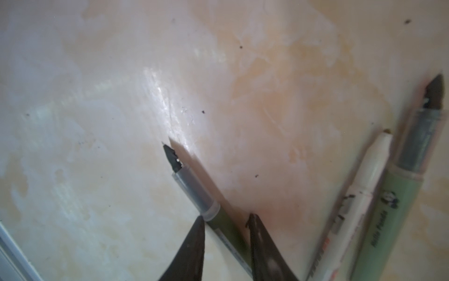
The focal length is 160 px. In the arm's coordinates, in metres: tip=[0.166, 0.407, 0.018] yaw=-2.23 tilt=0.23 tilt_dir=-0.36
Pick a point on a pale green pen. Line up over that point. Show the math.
Pale green pen: at (400, 194)
Spot straight below the gripper: (225, 223)
Error right in the image ≈ 0.087 m
Error up in the image ≈ 0.025 m
Image right, in the arm's axes = (cos(yaw), sin(yaw)) = (cos(-2.23), sin(-2.23)) = (-0.612, -0.790)
Image up, in the arm's axes = (-sin(yaw), cos(yaw)) = (0.790, -0.612)
Move = error right * image right + error up * image up = 0.087 * (-0.612, -0.790) + 0.025 * (0.790, -0.612) = (-0.033, -0.084) m
Goal = tip + move = (0.166, 0.407) + (-0.033, -0.084) = (0.133, 0.323) m
Distance to move = sqrt((-0.033)^2 + (-0.084)^2) = 0.090 m
Lined up to begin with (within 0.02 m)? 0.090 >= 0.02, so no
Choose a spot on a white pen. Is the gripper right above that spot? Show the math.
White pen: at (364, 185)
Spot straight below the gripper: (225, 223)
Error right in the image ≈ 0.071 m
Error up in the image ≈ 0.028 m
Image right, in the arm's axes = (cos(yaw), sin(yaw)) = (cos(-2.23), sin(-2.23)) = (-0.612, -0.790)
Image up, in the arm's axes = (-sin(yaw), cos(yaw)) = (0.790, -0.612)
Move = error right * image right + error up * image up = 0.071 * (-0.612, -0.790) + 0.028 * (0.790, -0.612) = (-0.021, -0.073) m
Goal = tip + move = (0.166, 0.407) + (-0.021, -0.073) = (0.145, 0.334) m
Distance to move = sqrt((-0.021)^2 + (-0.073)^2) = 0.076 m
Lined up (within 0.02 m)? 0.076 >= 0.02, so no
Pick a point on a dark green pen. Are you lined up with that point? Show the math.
Dark green pen: at (194, 192)
Spot straight below the gripper: (225, 223)
Error right in the image ≈ -0.017 m
Error up in the image ≈ 0.021 m
Image right, in the arm's axes = (cos(yaw), sin(yaw)) = (cos(-2.23), sin(-2.23)) = (-0.612, -0.790)
Image up, in the arm's axes = (-sin(yaw), cos(yaw)) = (0.790, -0.612)
Move = error right * image right + error up * image up = -0.017 * (-0.612, -0.790) + 0.021 * (0.790, -0.612) = (0.027, 0.001) m
Goal = tip + move = (0.166, 0.407) + (0.027, 0.001) = (0.193, 0.408) m
Distance to move = sqrt(0.027^2 + 0.001^2) = 0.027 m
Lined up (within 0.02 m)? 0.027 >= 0.02, so no
